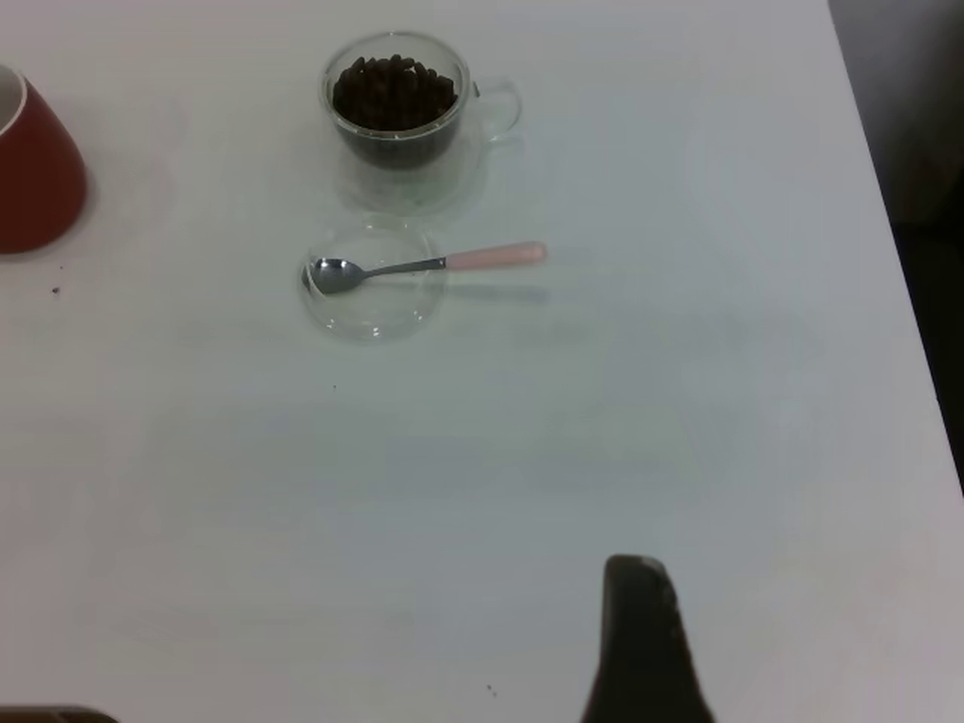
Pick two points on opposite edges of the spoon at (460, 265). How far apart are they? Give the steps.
Actual span ≈ 13.9 cm
Endpoints: (311, 277), (542, 260)
Span in the image = √((542 - 311)² + (277 - 260)²) = 232 px
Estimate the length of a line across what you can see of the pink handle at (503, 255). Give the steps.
Actual span ≈ 6.1 cm
Endpoints: (446, 263), (546, 250)
Span in the image = √((546 - 446)² + (263 - 250)²) = 101 px
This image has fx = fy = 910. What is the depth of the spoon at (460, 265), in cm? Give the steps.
Distance from the camera = focal length × actual span / span in the image = 910 × 13.9 / 232 = 54.5 cm
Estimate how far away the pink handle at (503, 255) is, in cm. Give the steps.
Distance from the camera = focal length × actual span / span in the image = 910 × 6.1 / 101 = 55.0 cm
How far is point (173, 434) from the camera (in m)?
0.505
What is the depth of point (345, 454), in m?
0.499
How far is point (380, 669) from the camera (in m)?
0.444
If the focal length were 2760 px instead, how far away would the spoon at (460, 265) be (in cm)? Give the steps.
Distance from the camera = focal length × actual span / span in the image = 2760 × 13.9 / 232 = 165.4 cm
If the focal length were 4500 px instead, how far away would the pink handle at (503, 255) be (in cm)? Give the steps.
Distance from the camera = focal length × actual span / span in the image = 4500 × 6.1 / 101 = 271.8 cm
